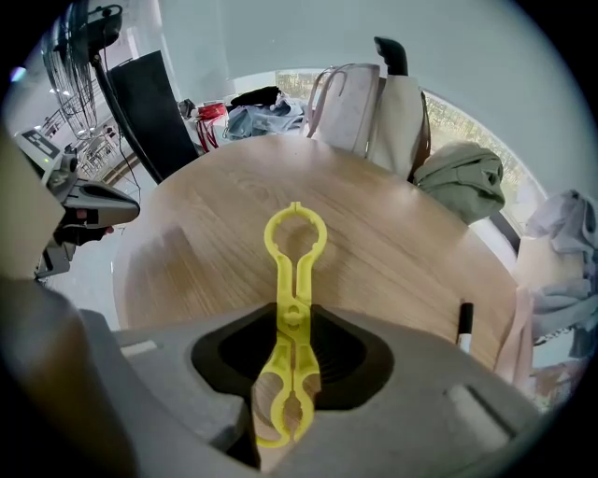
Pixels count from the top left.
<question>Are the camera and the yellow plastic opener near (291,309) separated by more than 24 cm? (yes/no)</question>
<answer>No.</answer>
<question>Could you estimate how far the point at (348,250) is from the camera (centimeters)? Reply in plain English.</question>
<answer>The point at (348,250) has a depth from the camera of 14.9 cm.</answer>
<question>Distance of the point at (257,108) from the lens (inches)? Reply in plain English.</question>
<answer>From where the picture was taken, the point at (257,108) is about 17.5 in away.</answer>
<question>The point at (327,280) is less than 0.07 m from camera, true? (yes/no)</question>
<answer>No.</answer>
